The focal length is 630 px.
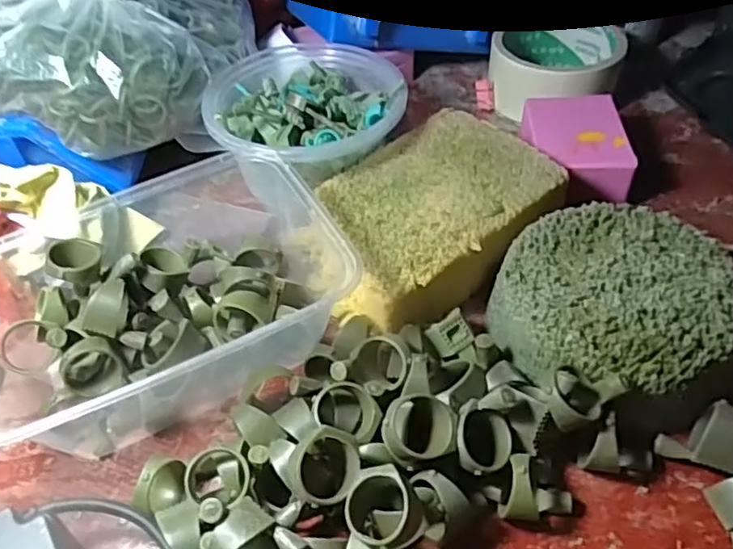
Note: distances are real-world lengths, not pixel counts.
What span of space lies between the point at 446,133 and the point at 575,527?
21.3 centimetres

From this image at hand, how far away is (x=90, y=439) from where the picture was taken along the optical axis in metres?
0.279

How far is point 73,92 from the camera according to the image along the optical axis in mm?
316

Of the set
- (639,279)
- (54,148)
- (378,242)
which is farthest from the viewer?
(54,148)

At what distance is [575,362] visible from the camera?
0.852 ft

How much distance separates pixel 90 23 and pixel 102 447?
0.222 metres

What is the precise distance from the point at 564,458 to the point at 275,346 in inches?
5.34

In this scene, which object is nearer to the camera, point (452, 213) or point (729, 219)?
point (452, 213)

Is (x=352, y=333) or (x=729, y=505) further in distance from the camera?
(x=352, y=333)

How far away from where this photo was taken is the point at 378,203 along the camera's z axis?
326mm

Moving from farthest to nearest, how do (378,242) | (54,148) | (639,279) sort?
(54,148) > (378,242) > (639,279)

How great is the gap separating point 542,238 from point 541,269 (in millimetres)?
21

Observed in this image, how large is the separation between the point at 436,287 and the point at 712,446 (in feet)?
0.420

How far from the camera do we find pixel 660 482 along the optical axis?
0.855 feet

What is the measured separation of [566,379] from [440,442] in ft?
0.177

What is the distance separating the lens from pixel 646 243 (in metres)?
0.292

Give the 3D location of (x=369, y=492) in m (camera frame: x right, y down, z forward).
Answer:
(0.001, 0.081, 0.232)

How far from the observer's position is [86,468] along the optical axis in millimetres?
274

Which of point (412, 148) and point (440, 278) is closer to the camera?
point (440, 278)

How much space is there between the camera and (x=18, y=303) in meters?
0.324

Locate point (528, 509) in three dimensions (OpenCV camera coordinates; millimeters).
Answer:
(60, 87, 235)

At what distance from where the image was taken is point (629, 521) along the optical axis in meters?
0.250

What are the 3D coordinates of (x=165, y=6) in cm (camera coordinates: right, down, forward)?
(-12.2, -16.3, 37.5)
